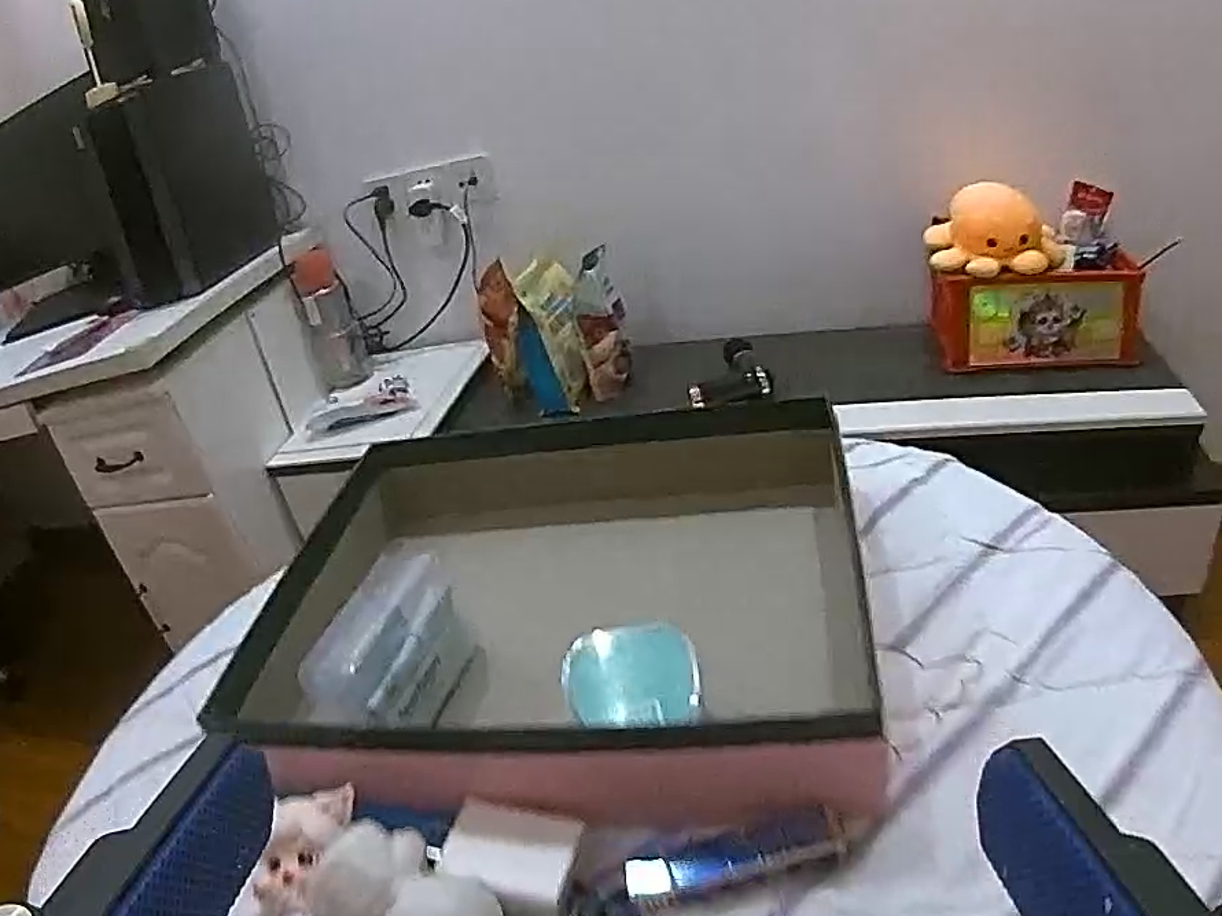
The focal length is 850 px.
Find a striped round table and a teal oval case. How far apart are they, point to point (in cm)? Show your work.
Striped round table: at (1049, 665), depth: about 33.1 cm
Teal oval case: at (633, 679), depth: about 33.1 cm
Gap across the image: about 18.1 cm
Depth gap = 33.1 - 33.1 = 0.0 cm
Total distance = sqrt(gap across the image^2 + depth gap^2) = sqrt(18.1^2 + 0.0^2) = 18.1 cm
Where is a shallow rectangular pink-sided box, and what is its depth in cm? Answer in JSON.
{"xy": [582, 775], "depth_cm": 29.9}
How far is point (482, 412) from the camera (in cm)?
137.1
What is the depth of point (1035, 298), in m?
1.115
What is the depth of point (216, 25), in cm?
126.8
